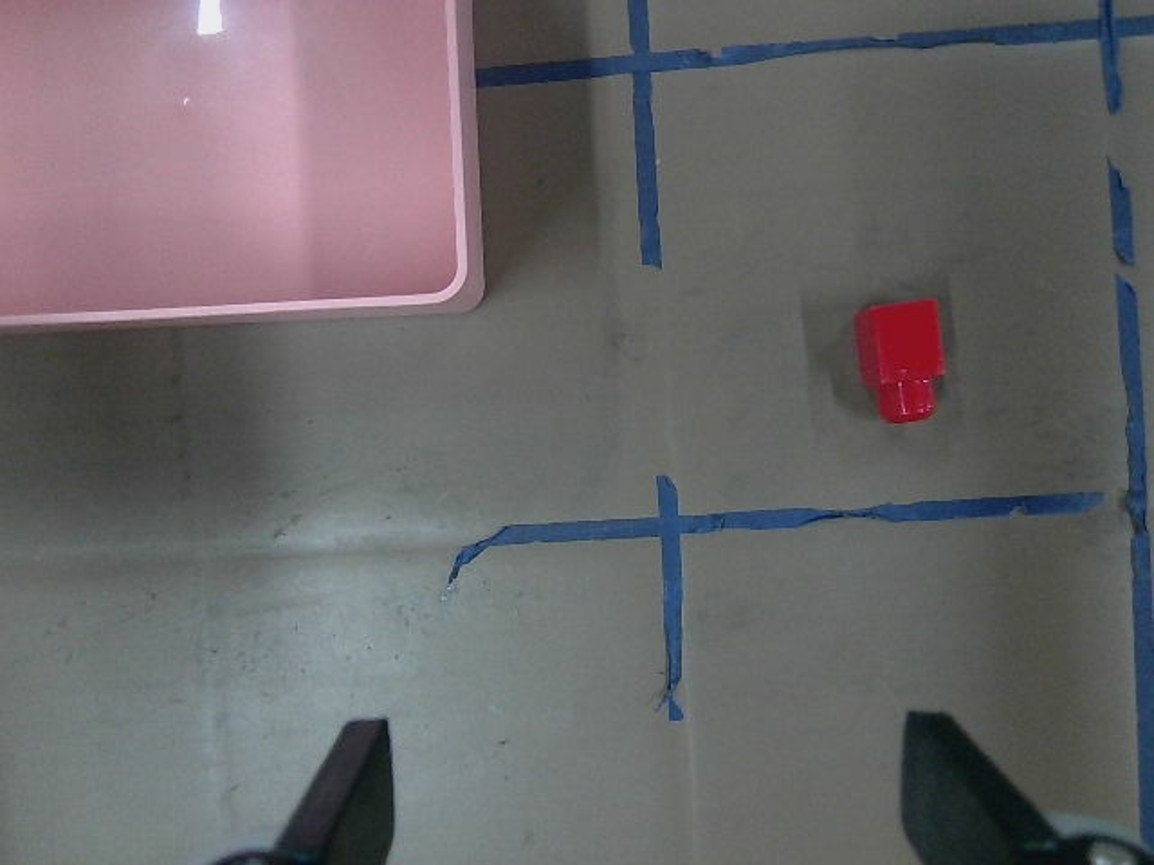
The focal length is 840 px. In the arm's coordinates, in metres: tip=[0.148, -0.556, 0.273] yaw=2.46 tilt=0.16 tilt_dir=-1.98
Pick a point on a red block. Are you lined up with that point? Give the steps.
Red block: pixel (898, 357)
Spot straight below the gripper: (630, 567)
Gap right in the picture: about 0.129 m
Gap up in the picture: about 0.101 m
Picture right, in the arm's axes = (cos(yaw), sin(yaw)) = (cos(2.46), sin(2.46)) = (-0.777, 0.630)
Picture up, in the arm's axes = (-sin(yaw), cos(yaw)) = (-0.630, -0.777)
Move = gap right * picture right + gap up * picture up = 0.129 * (-0.777, 0.630) + 0.101 * (-0.630, -0.777) = (-0.164, 0.003) m
Target = tip + move = (0.148, -0.556) + (-0.164, 0.003) = (-0.016, -0.553) m
Length of the move = sqrt((-0.164)^2 + 0.003^2) = 0.164 m
Lined up (within 0.02 m)? 0.164 >= 0.02, so no
